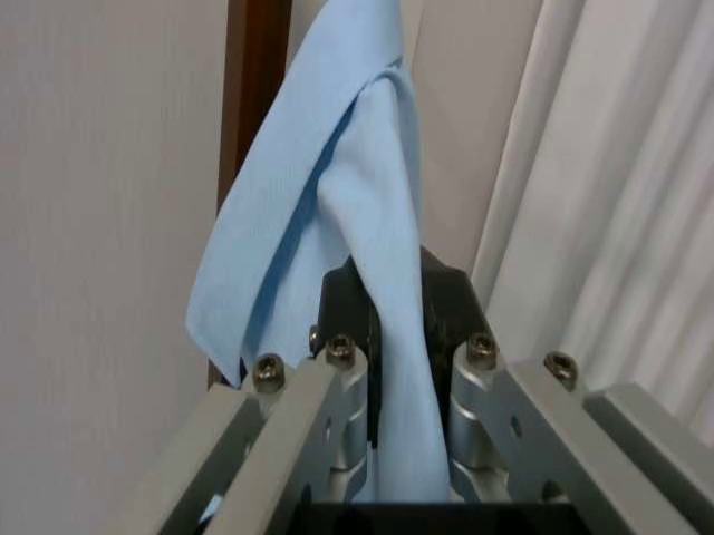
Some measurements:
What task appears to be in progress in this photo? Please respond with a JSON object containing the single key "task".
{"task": "gripping and holding up a light blue piece of fabric"}

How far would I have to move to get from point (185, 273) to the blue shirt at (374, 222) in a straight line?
0.298 metres

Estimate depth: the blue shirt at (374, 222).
0.126 metres

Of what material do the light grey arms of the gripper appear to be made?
Metal

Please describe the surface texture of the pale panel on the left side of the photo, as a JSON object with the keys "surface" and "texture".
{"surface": "pale panel on the left", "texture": "fine, faint vertical streaks"}

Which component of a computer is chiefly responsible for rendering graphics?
The graphics processing unit (GPU)

